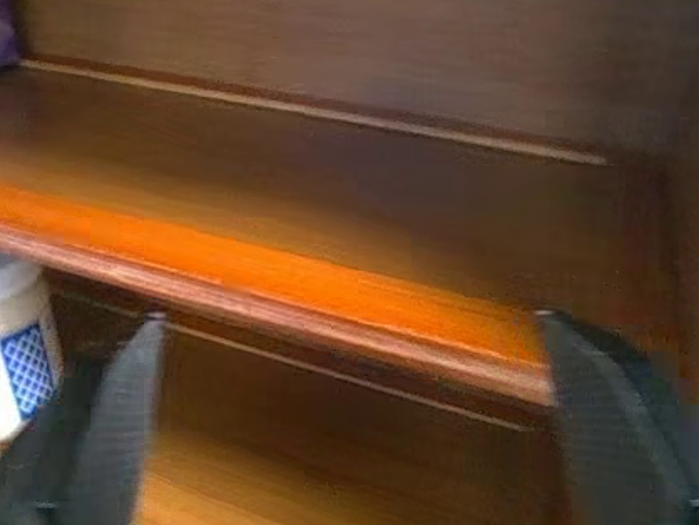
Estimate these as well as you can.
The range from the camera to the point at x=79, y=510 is 7.2 cm.
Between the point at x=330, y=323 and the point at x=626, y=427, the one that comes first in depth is the point at x=626, y=427.
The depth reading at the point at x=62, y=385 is 8.3 cm.
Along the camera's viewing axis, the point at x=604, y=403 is 8.8 cm out.
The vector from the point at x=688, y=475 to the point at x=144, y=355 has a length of 7.6 cm.
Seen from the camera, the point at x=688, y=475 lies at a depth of 7.4 cm.
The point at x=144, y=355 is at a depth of 10.3 cm.
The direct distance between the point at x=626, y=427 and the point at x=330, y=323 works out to 12.2 cm.
